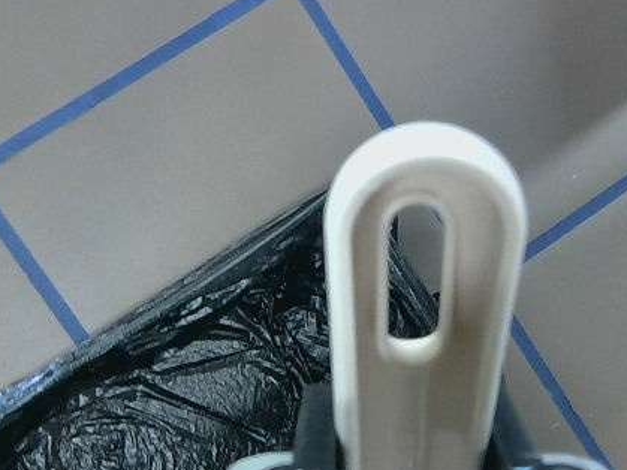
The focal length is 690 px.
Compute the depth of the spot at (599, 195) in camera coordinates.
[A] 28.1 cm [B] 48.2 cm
B
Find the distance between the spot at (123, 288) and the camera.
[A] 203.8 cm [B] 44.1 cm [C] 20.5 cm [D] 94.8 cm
B
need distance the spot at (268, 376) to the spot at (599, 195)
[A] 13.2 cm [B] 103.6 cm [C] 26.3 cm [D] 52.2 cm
C
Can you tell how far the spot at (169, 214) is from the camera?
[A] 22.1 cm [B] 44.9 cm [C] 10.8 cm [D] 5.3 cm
B
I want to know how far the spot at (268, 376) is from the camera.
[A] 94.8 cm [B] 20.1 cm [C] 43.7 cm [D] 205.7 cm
C
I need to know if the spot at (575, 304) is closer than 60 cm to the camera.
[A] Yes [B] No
A
